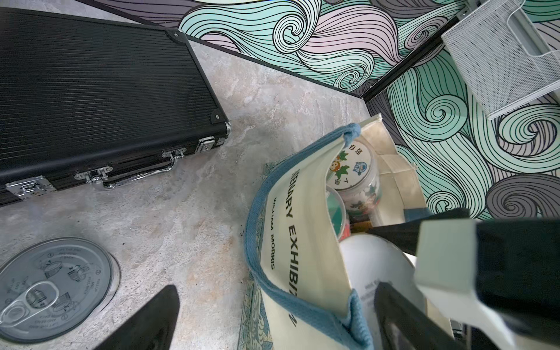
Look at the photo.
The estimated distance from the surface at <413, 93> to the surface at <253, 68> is 60.8 centimeters.
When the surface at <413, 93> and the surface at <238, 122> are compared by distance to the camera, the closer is the surface at <238, 122>.
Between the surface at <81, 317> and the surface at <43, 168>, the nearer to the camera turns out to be the surface at <81, 317>.
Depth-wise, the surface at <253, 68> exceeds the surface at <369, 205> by 23.8 centimeters.
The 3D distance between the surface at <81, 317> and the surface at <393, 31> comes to 88.6 centimeters.
